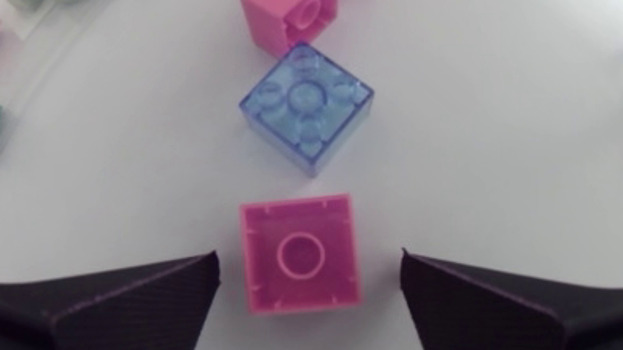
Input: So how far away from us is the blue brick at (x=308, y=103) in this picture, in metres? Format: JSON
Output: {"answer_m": 0.110}
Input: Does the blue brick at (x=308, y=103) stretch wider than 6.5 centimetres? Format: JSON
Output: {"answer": false}
